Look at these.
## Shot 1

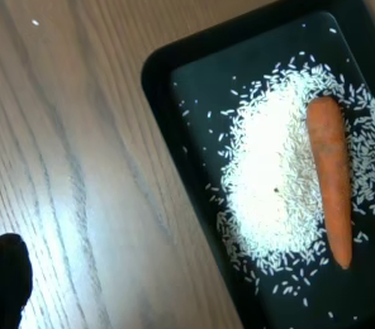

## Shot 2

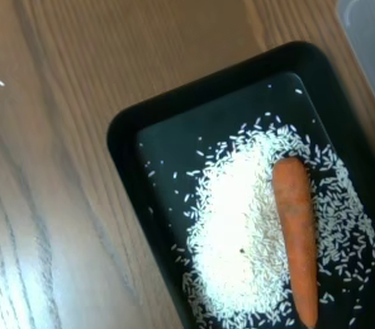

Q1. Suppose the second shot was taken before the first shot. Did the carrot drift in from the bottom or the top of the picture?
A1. the bottom

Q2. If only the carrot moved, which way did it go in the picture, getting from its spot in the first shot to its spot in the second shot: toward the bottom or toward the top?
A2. toward the bottom

